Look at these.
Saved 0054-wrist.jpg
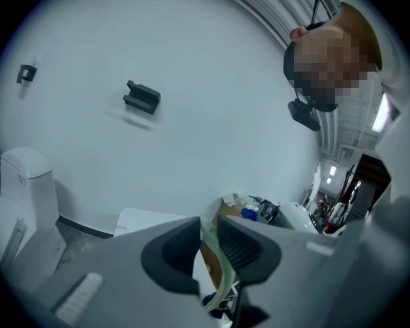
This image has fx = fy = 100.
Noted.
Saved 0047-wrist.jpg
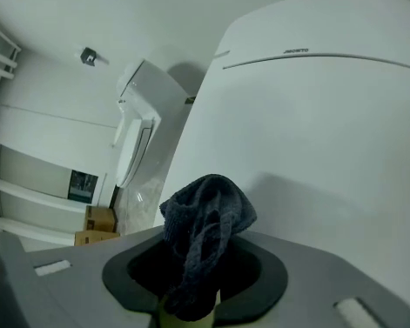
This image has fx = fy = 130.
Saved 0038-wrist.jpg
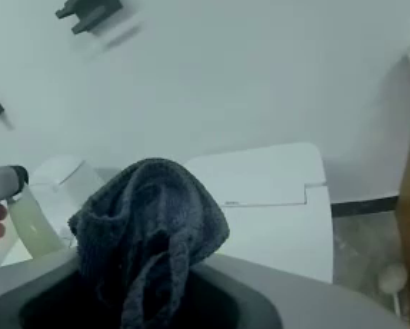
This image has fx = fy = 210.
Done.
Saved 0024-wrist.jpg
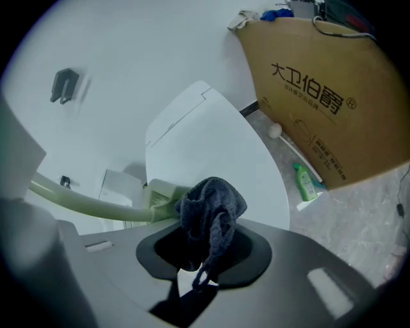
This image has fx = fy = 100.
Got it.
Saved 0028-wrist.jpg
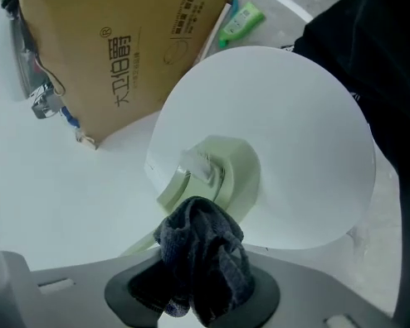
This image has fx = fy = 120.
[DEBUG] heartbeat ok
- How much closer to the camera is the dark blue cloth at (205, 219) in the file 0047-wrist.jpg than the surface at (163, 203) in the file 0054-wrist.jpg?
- 575 millimetres.
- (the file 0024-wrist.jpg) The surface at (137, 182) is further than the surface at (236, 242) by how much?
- 647 millimetres.
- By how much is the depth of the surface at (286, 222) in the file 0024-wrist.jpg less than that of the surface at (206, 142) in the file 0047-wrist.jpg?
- 90 millimetres.
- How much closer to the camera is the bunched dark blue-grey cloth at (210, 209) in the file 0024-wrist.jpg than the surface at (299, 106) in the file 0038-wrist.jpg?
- 552 millimetres.
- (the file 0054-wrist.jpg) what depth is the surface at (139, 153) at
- 522 millimetres.
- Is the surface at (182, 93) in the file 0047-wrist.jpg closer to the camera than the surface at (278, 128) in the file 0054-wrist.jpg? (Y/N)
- Y.
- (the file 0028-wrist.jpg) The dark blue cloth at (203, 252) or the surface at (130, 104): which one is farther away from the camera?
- The surface at (130, 104).
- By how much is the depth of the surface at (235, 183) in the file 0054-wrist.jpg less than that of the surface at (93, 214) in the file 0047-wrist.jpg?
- 838 millimetres.
